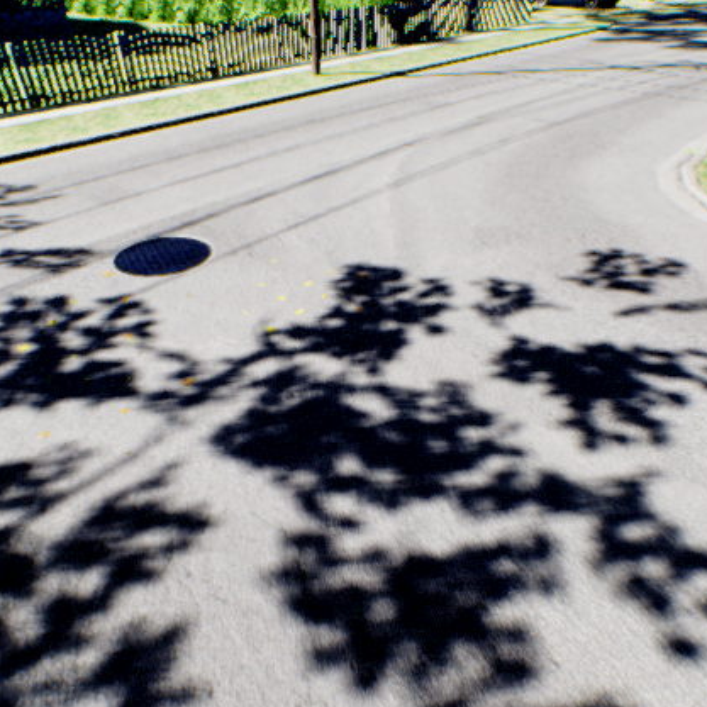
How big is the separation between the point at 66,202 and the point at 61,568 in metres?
6.60

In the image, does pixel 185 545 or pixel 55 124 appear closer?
pixel 185 545

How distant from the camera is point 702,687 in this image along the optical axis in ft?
8.32

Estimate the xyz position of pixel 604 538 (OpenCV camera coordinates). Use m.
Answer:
(1.54, 1.15, 3.25)

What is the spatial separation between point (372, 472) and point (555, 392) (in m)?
1.74

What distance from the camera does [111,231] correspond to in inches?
285

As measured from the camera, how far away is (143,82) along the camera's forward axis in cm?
1457

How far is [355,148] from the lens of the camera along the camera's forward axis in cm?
1027

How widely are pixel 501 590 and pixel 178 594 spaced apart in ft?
5.97

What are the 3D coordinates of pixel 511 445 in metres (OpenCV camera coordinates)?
(1.14, 0.68, 3.91)

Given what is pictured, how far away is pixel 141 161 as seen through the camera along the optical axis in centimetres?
976

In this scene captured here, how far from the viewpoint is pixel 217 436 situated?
400 cm

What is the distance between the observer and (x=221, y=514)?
3.40 m

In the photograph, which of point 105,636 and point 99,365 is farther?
point 99,365

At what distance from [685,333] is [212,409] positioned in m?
4.34

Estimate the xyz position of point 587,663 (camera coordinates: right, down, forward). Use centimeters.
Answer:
(119, 158, 263)

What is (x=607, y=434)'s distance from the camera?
13.1 feet

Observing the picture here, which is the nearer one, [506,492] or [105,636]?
[105,636]

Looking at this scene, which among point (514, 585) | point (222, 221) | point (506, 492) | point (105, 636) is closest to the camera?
point (105, 636)

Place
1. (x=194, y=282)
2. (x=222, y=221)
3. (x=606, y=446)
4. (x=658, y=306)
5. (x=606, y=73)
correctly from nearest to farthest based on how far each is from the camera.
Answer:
(x=606, y=446)
(x=658, y=306)
(x=194, y=282)
(x=222, y=221)
(x=606, y=73)

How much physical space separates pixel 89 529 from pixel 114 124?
34.5 feet

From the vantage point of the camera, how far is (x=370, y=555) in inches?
124

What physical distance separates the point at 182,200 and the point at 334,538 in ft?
21.0
